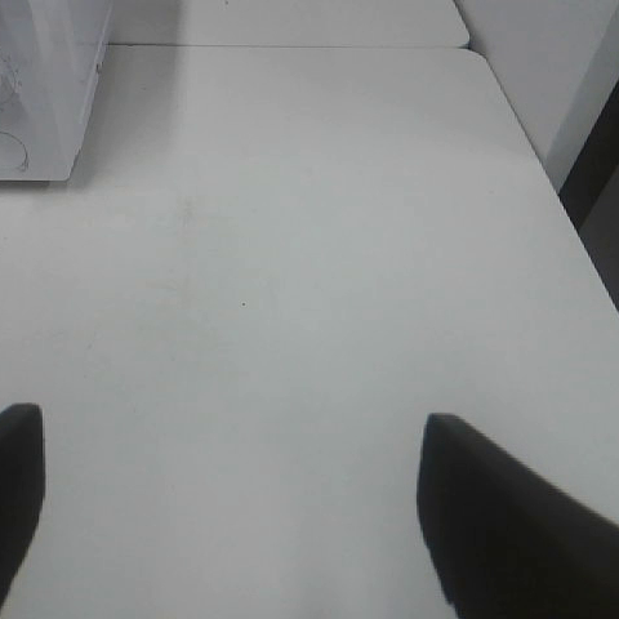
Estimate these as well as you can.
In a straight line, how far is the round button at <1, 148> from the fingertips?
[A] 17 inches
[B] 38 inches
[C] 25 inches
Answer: A
